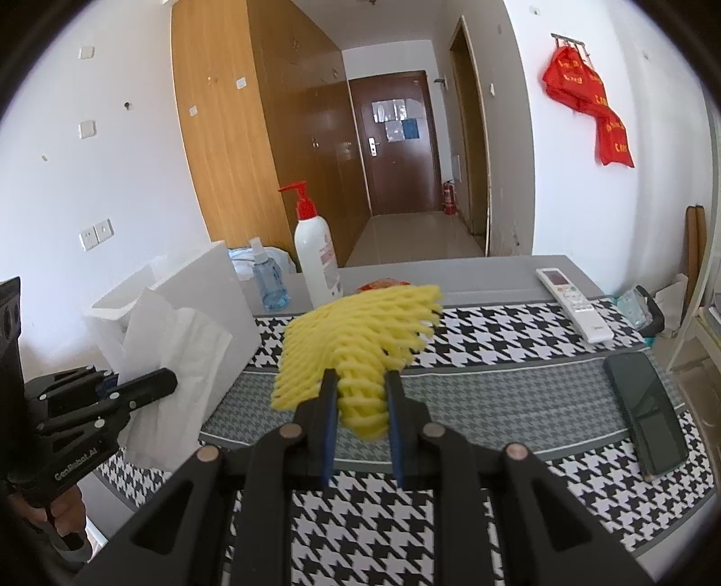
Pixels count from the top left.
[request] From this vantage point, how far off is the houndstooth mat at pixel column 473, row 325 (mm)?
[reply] 342 mm
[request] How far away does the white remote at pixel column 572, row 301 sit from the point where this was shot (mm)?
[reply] 305 mm
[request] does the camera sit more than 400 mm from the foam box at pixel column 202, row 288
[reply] No
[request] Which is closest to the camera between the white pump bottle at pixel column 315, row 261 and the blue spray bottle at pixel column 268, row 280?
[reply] The white pump bottle
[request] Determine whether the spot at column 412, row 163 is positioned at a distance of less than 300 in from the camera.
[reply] Yes
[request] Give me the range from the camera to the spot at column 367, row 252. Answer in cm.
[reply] 264.3 cm
